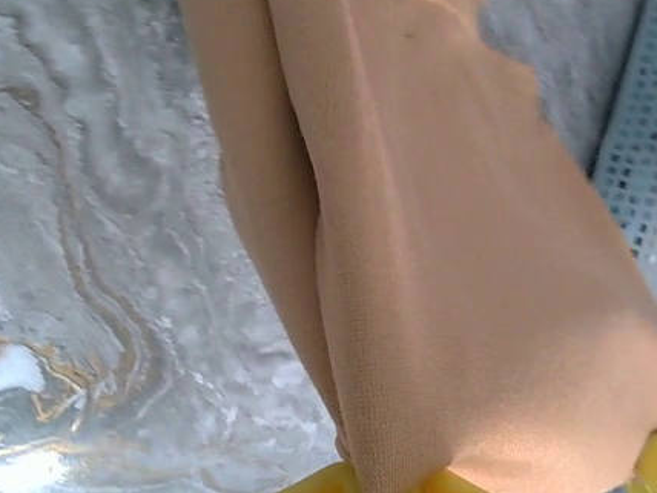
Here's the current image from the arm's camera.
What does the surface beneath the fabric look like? It is a shiny grey surface with a marbled pattern and some brownish veins.
camera distance: the point at pixel (x=25, y=211) less than pixel (x=533, y=17)? yes
Compute the norm of the vector from the point at pixel (x=25, y=211) to pixel (x=608, y=409). Roughly is fine. 192 mm
Say how far pixel (x=645, y=446) is from pixel (x=65, y=26). Roughly is fine. 237 mm
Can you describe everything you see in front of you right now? A piece of tan fabric fills much of my view, with folds running along it, and yellow fingertips show at the bottom edge. Behind it is a shiny grey surface with a swirling marbled pattern. At the right edge I can see part of a pale blue-grey object full of small holes, possibly a basket.
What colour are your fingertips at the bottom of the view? They are yellow.
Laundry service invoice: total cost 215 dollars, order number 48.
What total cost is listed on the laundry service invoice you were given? 215 dollars
